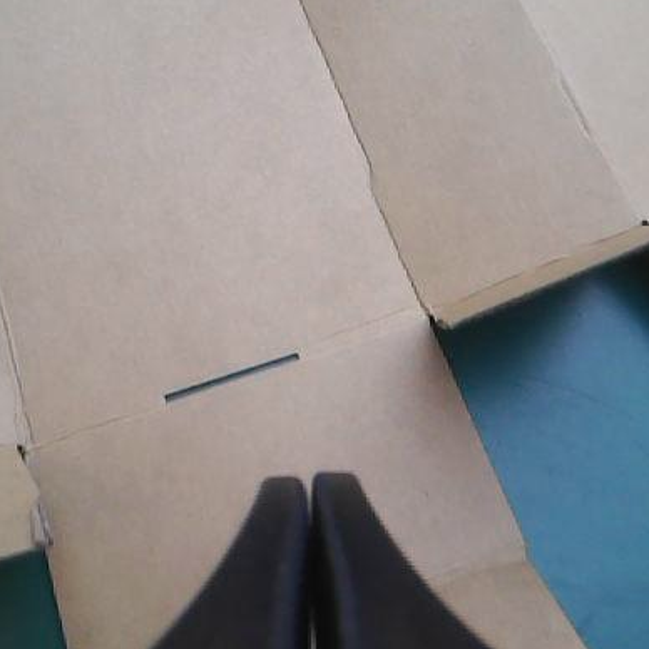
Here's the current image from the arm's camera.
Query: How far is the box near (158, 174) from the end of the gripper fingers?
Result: I'd put it at 284 mm.
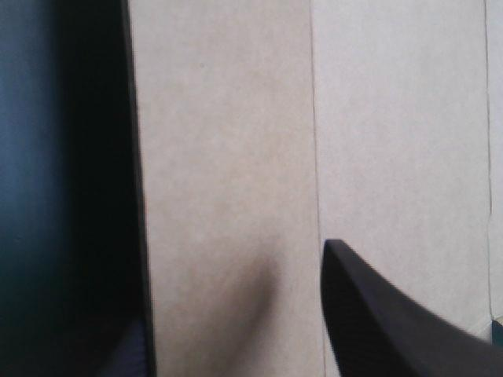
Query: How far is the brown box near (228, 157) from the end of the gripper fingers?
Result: I'd put it at 38 mm.
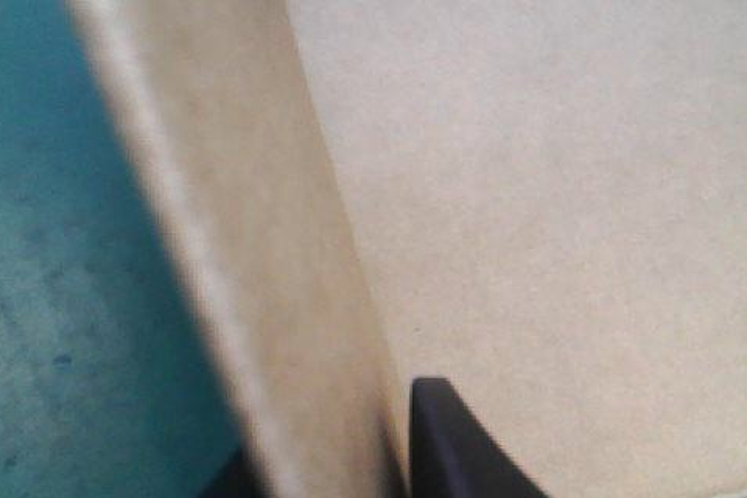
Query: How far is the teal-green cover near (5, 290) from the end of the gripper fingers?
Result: I'd put it at 96 mm.
